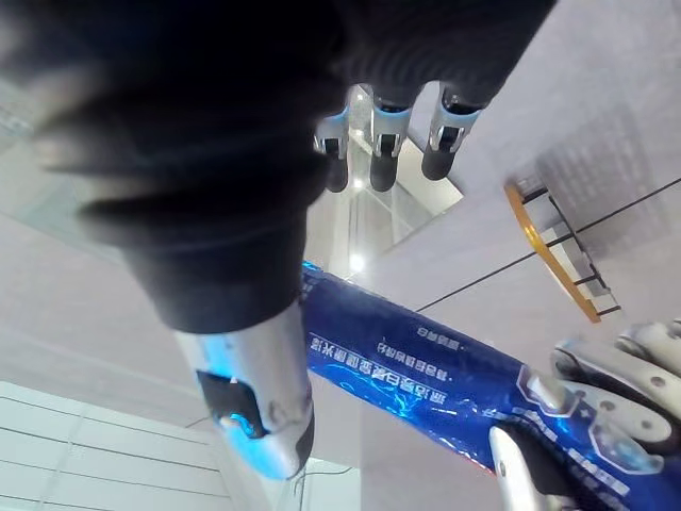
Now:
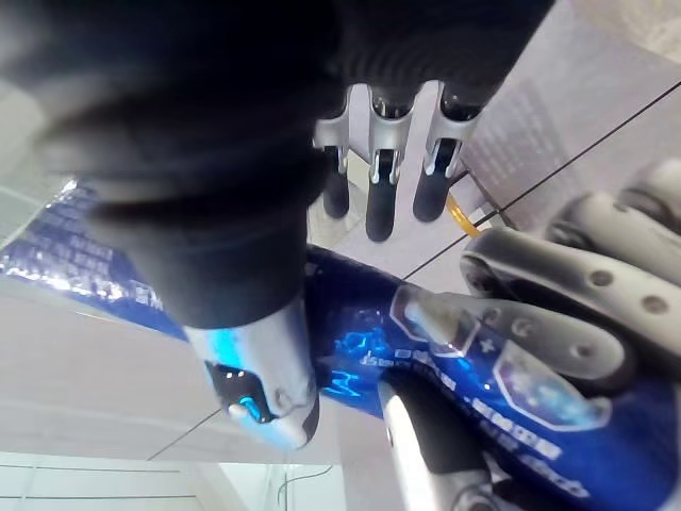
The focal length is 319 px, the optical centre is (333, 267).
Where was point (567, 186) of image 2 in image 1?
[650, 217]
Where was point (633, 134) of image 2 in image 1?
out of view
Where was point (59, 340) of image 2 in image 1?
[134, 302]
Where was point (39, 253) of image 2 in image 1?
hidden
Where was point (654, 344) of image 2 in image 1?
out of view
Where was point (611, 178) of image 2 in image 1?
out of view
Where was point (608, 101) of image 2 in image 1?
out of view
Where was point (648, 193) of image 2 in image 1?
out of view
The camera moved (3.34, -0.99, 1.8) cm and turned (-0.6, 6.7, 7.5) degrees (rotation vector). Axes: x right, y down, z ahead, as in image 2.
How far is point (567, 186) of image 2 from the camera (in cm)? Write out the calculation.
Same point in image 1: (650, 217)
Lens distortion: small
With the camera's turn undone = (650, 217) rotated by (0.6, -6.7, -7.5) degrees = (576, 184)
Disparity in x = 576 - 567 = 9 px, too small to triangulate
Depth by eye ≈ 54.9 cm
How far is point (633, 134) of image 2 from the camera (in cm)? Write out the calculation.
Same point in image 1: out of view, so can't triangulate
Depth by eye ≈ 48.6 cm
